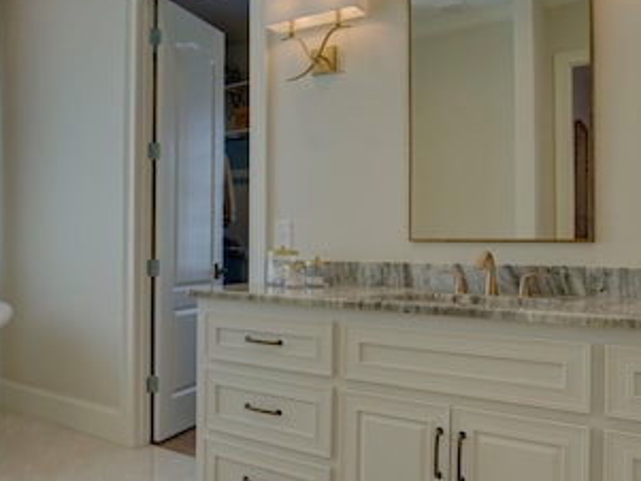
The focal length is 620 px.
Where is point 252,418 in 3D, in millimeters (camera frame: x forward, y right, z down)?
(2140, -245, 615)

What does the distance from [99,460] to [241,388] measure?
4.01 feet

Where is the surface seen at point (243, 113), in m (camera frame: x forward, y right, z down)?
(4.70, -0.60, -0.97)

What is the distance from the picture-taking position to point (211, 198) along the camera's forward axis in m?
3.70

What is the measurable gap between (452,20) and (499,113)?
15.1 inches

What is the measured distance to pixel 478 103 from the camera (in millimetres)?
2379

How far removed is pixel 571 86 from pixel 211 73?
2152 millimetres

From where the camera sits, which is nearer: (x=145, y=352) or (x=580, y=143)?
(x=580, y=143)

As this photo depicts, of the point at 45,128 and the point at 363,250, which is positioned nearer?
the point at 363,250

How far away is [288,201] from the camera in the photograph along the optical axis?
2.67 m

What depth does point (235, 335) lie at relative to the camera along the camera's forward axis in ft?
7.12

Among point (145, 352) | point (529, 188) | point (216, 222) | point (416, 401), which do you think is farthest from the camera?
point (216, 222)

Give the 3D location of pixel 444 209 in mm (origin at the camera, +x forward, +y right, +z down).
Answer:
(2394, 420, -113)

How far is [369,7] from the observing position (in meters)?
2.51

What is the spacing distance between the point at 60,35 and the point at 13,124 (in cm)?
66

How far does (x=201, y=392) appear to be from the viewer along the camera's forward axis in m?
2.23

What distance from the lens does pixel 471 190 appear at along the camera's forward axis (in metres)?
2.37

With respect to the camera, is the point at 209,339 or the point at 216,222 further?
the point at 216,222

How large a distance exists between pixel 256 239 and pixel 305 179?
34cm

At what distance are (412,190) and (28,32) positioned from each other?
103 inches

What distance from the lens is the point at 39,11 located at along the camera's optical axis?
3461 mm

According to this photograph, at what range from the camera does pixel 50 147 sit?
3410mm

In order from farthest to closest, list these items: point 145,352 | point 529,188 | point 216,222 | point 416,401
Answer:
point 216,222, point 145,352, point 529,188, point 416,401
